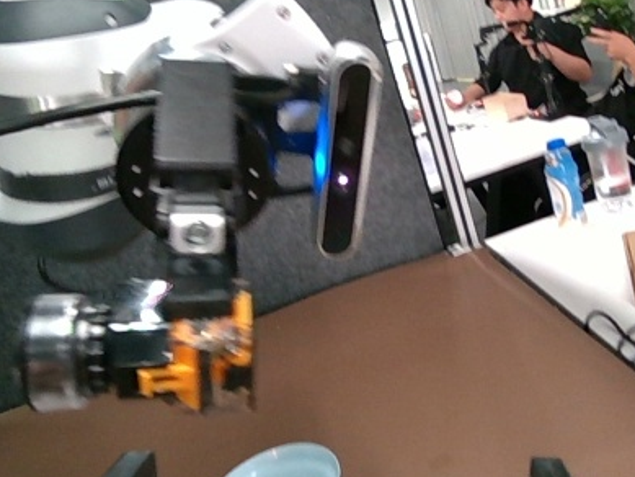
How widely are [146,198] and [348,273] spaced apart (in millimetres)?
1091

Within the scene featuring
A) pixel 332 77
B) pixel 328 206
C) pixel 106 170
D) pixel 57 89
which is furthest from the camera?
pixel 106 170

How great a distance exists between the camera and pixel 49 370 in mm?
262

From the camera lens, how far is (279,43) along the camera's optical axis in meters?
0.38

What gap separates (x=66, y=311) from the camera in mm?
273

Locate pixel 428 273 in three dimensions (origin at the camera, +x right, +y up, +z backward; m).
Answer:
(0.240, -0.076, -1.342)

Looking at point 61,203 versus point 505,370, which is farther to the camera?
point 505,370

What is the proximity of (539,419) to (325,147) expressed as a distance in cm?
57.4

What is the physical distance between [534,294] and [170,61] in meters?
0.91

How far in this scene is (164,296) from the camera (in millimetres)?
269

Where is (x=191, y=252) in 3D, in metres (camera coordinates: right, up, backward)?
(-0.055, -0.006, -0.291)

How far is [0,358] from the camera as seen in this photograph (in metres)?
1.42

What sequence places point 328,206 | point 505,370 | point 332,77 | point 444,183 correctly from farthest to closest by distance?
point 444,183
point 505,370
point 328,206
point 332,77

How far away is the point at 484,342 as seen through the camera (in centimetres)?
100.0

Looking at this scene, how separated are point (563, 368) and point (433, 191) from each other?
2.184 feet

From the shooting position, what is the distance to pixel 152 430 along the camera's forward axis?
3.659ft

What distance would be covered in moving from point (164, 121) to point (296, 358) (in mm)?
907

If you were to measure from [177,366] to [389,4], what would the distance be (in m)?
1.23

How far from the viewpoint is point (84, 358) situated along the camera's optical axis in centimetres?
26.5

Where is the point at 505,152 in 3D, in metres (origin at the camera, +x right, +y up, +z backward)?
(0.663, 0.303, -2.172)

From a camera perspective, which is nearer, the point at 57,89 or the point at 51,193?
the point at 57,89

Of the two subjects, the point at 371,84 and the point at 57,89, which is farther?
the point at 57,89

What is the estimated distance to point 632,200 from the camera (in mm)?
1331
